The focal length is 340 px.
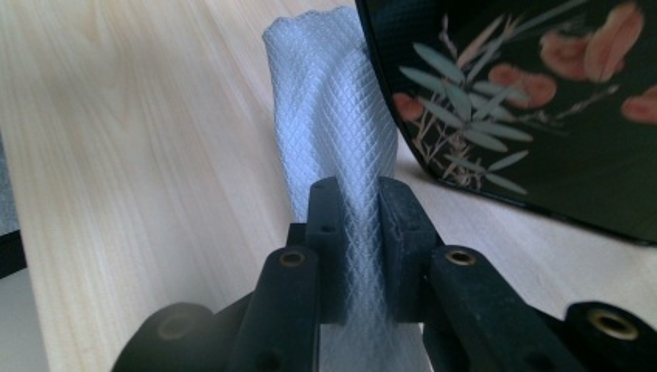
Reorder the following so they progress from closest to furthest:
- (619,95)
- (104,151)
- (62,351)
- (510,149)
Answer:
(619,95), (510,149), (62,351), (104,151)

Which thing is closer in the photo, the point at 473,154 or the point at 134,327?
the point at 473,154

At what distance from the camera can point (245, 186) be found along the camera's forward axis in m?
0.177

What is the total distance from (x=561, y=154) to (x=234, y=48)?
18.0cm

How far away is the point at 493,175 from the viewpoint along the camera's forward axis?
0.144 meters

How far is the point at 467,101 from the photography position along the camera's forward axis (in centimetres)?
11.5

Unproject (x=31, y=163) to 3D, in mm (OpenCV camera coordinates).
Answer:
(-172, -13, 193)

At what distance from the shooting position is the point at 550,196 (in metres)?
0.142

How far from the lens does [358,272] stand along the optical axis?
83 mm

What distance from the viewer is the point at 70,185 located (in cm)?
18.7

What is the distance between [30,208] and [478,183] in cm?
23.5

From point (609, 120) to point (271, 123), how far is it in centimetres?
14.6

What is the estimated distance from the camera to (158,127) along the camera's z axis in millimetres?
194

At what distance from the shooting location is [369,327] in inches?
3.16

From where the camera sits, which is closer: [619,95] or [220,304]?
[619,95]

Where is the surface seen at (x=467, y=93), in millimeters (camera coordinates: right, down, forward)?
(46, -31, 112)

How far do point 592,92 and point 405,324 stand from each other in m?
0.083
